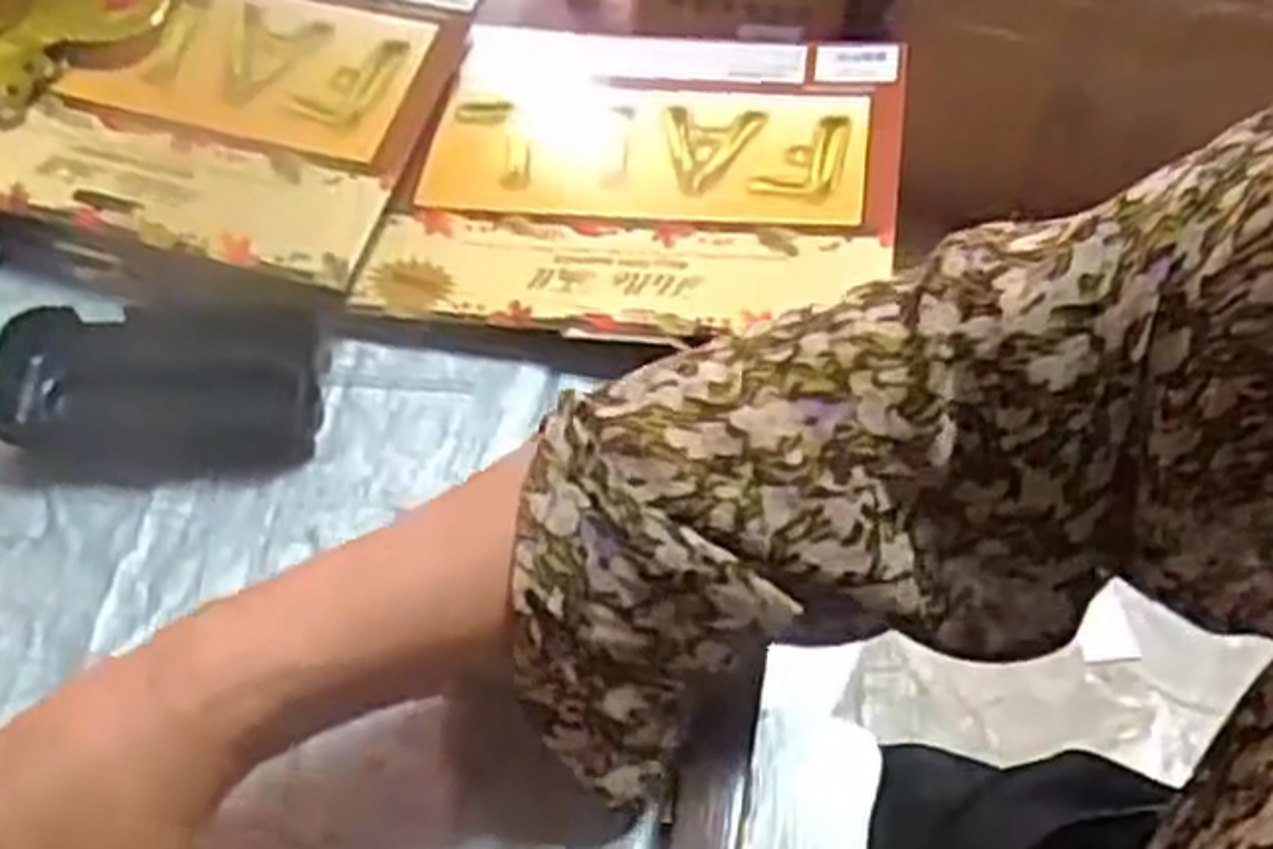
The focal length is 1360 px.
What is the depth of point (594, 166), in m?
0.507
